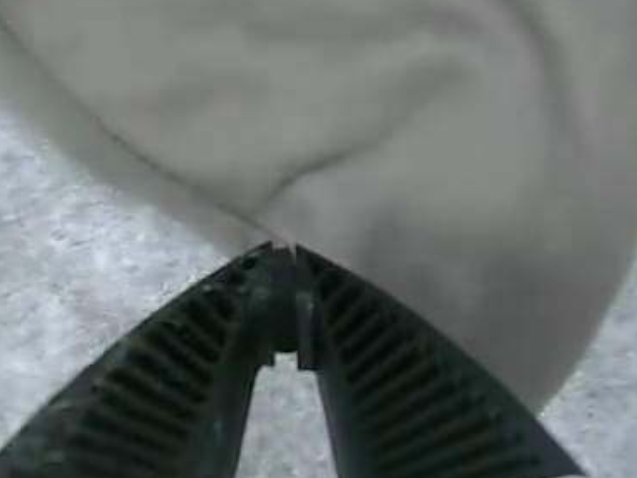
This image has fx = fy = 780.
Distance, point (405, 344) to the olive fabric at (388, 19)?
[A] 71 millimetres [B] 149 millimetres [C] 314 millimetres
[A] 71 millimetres
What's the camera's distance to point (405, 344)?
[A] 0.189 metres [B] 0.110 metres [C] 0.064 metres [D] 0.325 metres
[B] 0.110 metres
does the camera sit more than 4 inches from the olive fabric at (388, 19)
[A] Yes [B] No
[A] Yes
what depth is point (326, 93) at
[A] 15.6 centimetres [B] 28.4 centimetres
[A] 15.6 centimetres
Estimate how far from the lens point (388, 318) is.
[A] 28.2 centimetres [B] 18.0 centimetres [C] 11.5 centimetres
[C] 11.5 centimetres
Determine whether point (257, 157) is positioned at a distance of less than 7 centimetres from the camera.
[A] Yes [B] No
[B] No
